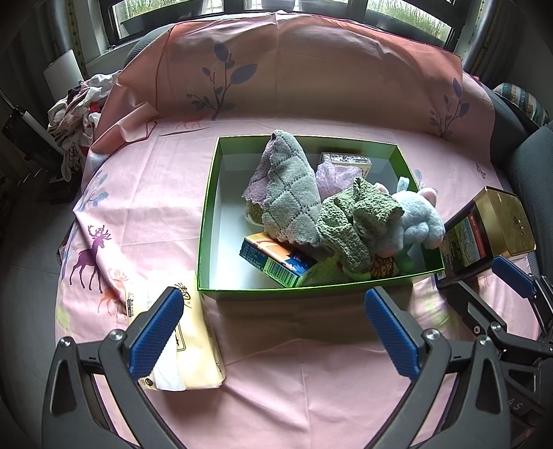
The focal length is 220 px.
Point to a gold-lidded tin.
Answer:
[488,228]

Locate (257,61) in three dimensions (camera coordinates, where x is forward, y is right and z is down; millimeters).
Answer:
(361, -41, -344)

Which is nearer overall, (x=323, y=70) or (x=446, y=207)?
(x=446, y=207)

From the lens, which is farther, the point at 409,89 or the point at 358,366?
the point at 409,89

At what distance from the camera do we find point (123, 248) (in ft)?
0.86

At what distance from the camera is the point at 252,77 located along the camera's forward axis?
15.29 inches

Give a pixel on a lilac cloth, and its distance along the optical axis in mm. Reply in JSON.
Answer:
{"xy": [330, 176], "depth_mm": 248}

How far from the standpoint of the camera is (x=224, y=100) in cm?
42.9

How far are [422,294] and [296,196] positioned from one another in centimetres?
23.3

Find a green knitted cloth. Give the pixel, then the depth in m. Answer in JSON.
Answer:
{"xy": [354, 222], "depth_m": 0.204}

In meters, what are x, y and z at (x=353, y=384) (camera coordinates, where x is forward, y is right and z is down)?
(0.195, 0.093, 0.192)

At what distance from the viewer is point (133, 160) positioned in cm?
33.8

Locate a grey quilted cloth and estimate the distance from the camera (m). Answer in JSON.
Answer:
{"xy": [287, 193], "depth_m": 0.231}

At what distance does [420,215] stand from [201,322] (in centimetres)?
25.3

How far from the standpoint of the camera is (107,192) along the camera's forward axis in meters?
0.30

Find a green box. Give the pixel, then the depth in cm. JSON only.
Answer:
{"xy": [204, 222], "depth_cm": 21.6}

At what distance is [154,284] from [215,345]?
0.292 feet

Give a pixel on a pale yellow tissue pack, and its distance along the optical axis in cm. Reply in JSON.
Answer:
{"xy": [180, 342], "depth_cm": 17.2}

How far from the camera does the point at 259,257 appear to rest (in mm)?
220

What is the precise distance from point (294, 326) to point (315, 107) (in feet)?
1.44

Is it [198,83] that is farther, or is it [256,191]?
[198,83]

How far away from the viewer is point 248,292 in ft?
0.62

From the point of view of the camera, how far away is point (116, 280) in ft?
0.74
